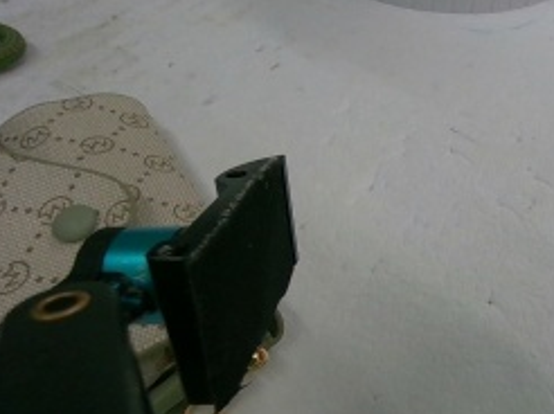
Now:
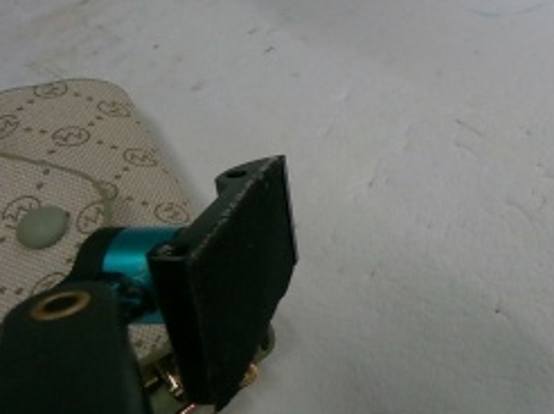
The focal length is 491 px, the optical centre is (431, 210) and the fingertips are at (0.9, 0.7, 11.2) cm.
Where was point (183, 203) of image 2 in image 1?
[199, 204]
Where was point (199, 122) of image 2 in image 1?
[211, 133]
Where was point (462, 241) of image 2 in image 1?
[457, 239]
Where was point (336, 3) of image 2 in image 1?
[338, 23]
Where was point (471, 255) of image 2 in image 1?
[466, 251]
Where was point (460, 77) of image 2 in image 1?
[455, 89]
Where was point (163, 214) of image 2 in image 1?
[181, 214]
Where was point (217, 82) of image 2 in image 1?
[227, 96]
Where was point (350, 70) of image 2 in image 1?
[351, 84]
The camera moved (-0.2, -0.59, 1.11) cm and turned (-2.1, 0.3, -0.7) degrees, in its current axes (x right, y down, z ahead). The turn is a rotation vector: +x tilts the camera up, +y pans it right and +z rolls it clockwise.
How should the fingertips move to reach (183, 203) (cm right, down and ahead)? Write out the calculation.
Match in image 1: (199, 204)
Lens distortion: small
With the camera's turn undone = (199, 204) rotated by (2.1, -0.3, 0.7) degrees = (196, 183)
Disparity in y = 183 - 203 = -20 px
Pixels from centre = 183 - 210 = -27 px
Depth = (focal length * move down - pixels from centre * move ahead) / disparity = (491 * (-0.59) - (-27) * 1.11) / (-20) = (-289.69 - (-29.97)) / (-20) = -259.72 / (-20) = 13.0 cm
Right of the camera = (x - centre x) * depth / focal length = (183 - 431) * 13.0 / 491 = -6.6 cm
Down from the camera = (y - centre y) * depth / focal length = (203 - 210) * 13.0 / 491 = -0.2 cm
From the fingertips = (right, down, depth) - fingertips = (-6.6, -0.2, 13.0) - (0.9, 0.7, 11.2) = (-7.5, -0.9, 1.8) cm
Between the fingers? no
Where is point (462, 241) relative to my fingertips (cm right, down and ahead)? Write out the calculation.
Match in image 1: (457, 239)
Lens distortion: small
With the camera's turn undone = (457, 239) rotated by (2.1, -0.3, 0.7) degrees = (454, 221)
Disparity in y = 221 - 241 = -20 px
Pixels from centre = 221 - 210 = 11 px
Depth = (focal length * move down - pixels from centre * move ahead) / disparity = (491 * (-0.59) - 11 * 1.11) / (-20) = (-289.69 - 12.21) / (-20) = -301.9 / (-20) = 15.1 cm
Right of the camera = (x - centre x) * depth / focal length = (462 - 431) * 15.1 / 491 = 1.0 cm
Down from the camera = (y - centre y) * depth / focal length = (241 - 210) * 15.1 / 491 = 1.0 cm
From the fingertips = (right, down, depth) - fingertips = (1.0, 1.0, 15.1) - (0.9, 0.7, 11.2) = (0.1, 0.3, 3.9) cm
Between the fingers? no
